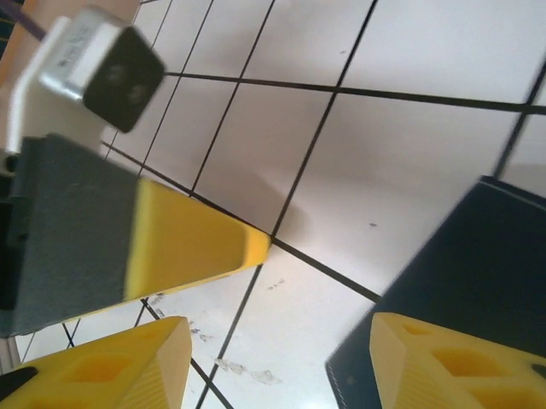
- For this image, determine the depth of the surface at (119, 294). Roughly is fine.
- 9 cm.
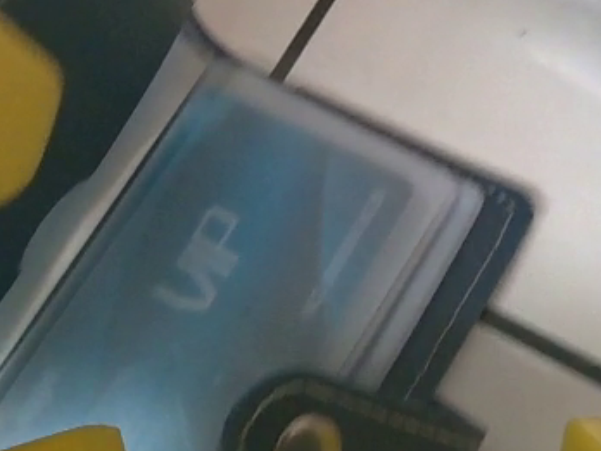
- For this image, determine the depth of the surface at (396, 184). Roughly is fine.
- 14 cm.
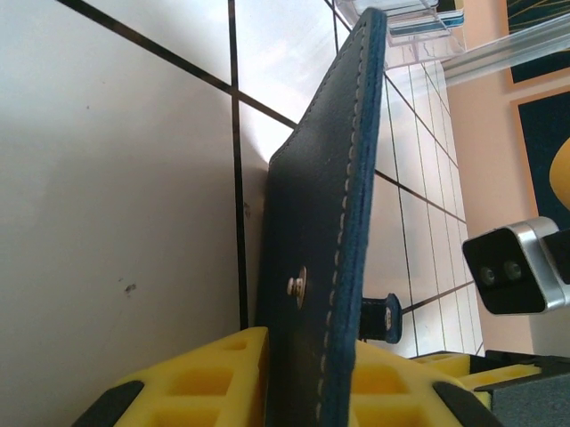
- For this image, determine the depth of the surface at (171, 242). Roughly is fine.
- 10 cm.
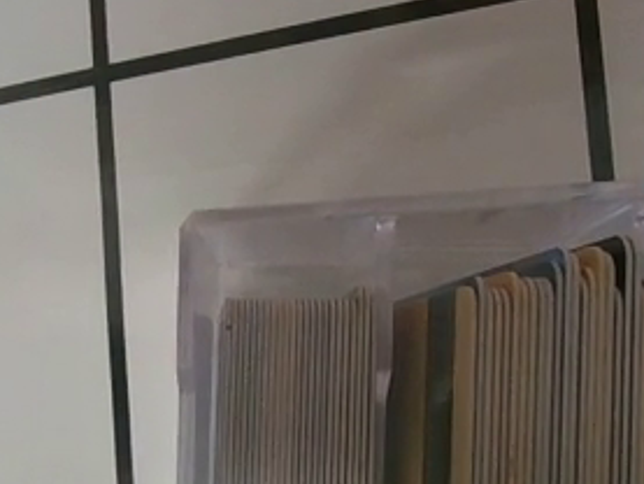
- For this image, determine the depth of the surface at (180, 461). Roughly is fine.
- 17 cm.
